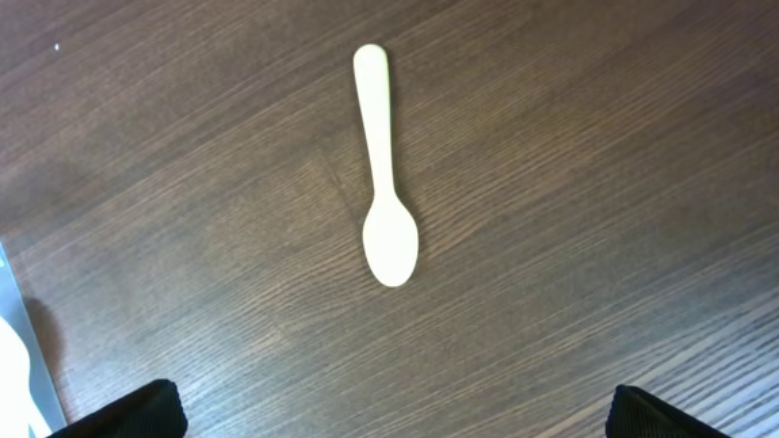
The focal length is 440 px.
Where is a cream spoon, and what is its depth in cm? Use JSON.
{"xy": [389, 244], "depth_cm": 26.8}
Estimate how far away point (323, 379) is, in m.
0.272
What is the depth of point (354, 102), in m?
0.294
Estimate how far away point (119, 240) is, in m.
0.300
